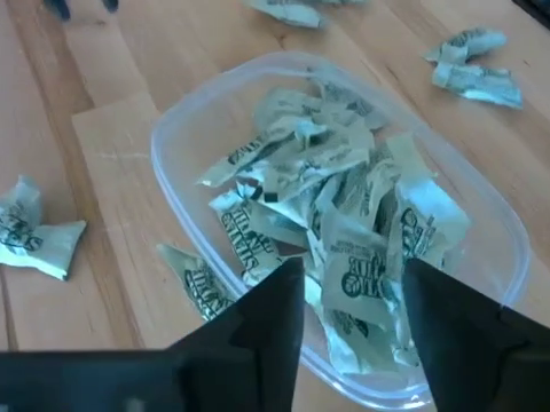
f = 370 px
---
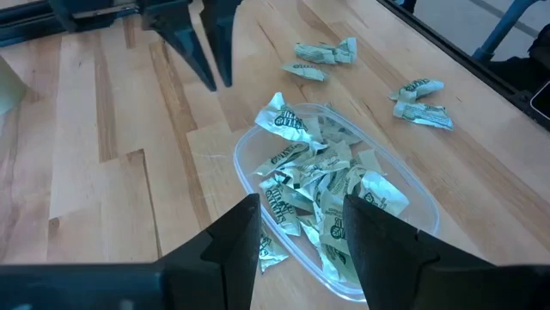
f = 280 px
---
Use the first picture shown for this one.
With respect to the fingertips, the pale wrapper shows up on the left side of the frame.
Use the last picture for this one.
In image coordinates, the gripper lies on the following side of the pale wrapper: left.
